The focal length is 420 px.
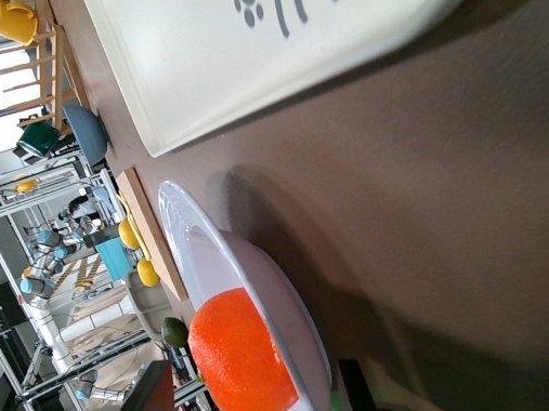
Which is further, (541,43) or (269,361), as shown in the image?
(269,361)

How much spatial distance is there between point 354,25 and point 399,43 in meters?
0.025

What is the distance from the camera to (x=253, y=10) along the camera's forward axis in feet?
0.478

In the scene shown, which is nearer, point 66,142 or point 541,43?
point 541,43

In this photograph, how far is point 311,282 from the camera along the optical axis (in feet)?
0.661

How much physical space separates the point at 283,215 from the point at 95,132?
0.794 metres

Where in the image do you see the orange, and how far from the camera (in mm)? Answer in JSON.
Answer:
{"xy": [242, 357], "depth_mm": 205}

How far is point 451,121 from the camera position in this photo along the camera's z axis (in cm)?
9.4

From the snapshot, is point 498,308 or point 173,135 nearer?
point 498,308

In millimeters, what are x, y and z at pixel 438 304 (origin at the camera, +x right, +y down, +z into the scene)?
(48, 29, 121)

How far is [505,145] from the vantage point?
0.274 feet

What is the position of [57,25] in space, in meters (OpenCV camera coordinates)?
(-0.419, -0.349, 0.828)

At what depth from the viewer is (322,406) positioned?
0.167m

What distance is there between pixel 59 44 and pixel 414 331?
92.1 cm

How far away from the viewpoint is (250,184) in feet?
0.737

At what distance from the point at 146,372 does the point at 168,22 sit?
17.9 centimetres

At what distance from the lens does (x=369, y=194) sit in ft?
0.432

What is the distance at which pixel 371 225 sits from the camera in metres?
0.137
